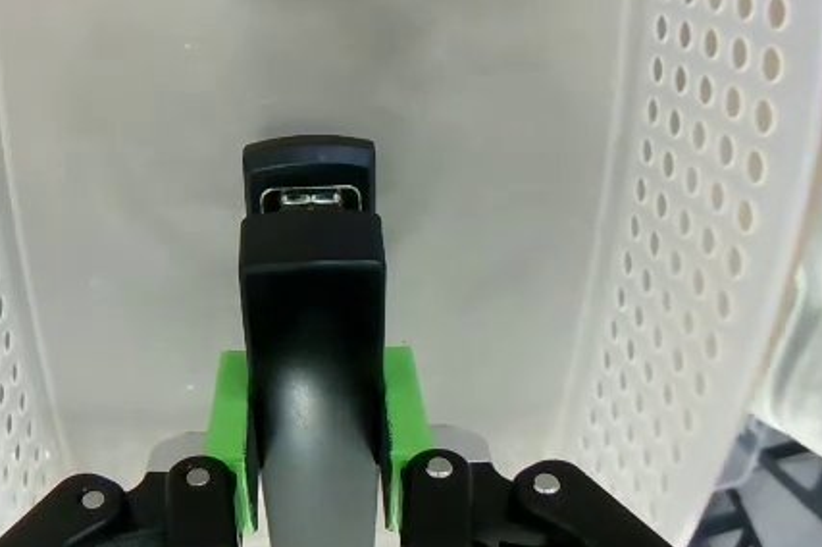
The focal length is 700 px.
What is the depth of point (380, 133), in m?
0.193
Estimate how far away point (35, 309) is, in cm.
20.8
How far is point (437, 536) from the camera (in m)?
0.089
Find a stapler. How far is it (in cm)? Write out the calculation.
Position in the image: (312, 359)
Edge pixels: (248, 358), (384, 353)
Size in the image = √((384 - 248)² + (358 - 353)²) = 136 px
Actual size ≈ 2.5 cm
Distance from the camera = focal length · actual size / size in the image = 700 · 2.5 / 136 = 12.9 cm
